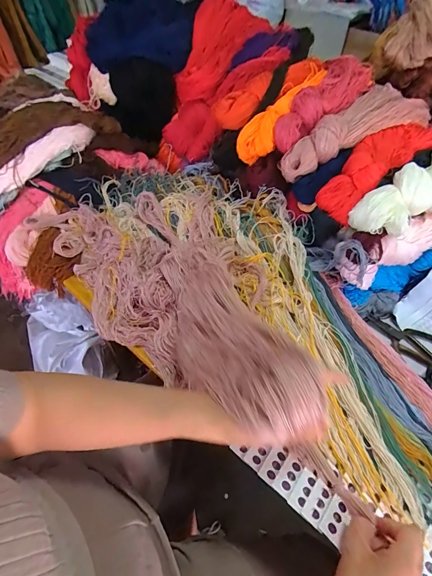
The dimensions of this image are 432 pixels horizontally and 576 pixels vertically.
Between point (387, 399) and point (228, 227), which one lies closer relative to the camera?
point (387, 399)

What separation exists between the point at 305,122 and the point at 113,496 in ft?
2.16

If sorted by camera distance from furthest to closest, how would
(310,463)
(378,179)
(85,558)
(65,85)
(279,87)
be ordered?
(65,85)
(279,87)
(378,179)
(310,463)
(85,558)

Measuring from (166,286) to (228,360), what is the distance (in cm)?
19.1

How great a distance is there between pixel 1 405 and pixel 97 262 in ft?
1.28

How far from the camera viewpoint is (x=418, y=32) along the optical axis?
0.68 meters

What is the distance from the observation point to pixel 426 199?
510 mm

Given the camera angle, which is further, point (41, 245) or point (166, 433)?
point (41, 245)

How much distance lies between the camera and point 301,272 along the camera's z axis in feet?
1.83

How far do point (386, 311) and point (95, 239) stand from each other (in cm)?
58.8

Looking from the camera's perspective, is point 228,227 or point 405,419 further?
point 228,227

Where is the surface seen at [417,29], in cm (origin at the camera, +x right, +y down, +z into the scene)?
(43.1, -55.3, 68.0)

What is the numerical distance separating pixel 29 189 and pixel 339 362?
67.5 centimetres

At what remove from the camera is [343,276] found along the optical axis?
1.863 feet

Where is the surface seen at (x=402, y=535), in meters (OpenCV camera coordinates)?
(0.188, 0.249, 0.318)

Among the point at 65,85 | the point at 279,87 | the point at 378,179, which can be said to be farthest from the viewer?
the point at 65,85

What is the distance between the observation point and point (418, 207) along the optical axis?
51.4cm

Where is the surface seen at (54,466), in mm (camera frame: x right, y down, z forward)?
(-214, 236, 419)

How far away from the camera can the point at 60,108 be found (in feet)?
2.28

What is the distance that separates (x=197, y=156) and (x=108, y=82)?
344 mm

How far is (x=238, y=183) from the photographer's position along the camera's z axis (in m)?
0.64

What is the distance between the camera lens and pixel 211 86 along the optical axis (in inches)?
25.95

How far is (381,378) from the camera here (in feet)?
1.53
